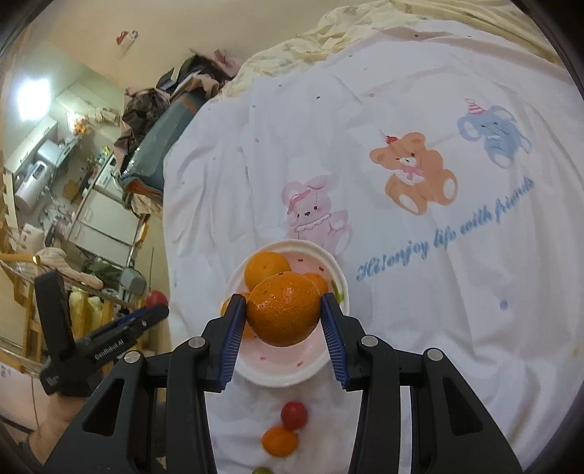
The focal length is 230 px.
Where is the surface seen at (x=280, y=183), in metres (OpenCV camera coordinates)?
(-0.006, -0.105, 0.393)

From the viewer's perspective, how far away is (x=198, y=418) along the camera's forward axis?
0.043 m

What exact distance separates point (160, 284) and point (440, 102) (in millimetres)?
1841

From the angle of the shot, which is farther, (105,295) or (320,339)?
(105,295)

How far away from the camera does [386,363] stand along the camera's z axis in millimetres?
63

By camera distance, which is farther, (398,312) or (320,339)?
(320,339)

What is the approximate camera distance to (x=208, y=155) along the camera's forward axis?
562mm

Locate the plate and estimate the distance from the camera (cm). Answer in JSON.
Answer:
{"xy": [330, 263], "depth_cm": 26.8}

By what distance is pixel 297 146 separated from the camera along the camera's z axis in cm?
40.3

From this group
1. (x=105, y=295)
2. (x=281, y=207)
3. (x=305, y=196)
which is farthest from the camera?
(x=105, y=295)

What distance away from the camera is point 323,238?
300 millimetres

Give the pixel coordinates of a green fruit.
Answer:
[263,471]

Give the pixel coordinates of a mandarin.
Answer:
(280, 441)

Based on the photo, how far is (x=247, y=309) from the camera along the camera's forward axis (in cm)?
12.1

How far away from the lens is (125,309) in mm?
1696

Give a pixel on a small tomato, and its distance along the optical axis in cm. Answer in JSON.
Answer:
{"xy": [294, 415], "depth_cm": 20.3}

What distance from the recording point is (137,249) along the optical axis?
214.5cm

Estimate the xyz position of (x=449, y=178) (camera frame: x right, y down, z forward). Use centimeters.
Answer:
(20.8, -8.1, 21.8)

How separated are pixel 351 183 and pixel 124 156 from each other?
0.834 m

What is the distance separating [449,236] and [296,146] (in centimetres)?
31.2

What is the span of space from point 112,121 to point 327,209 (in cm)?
320.7
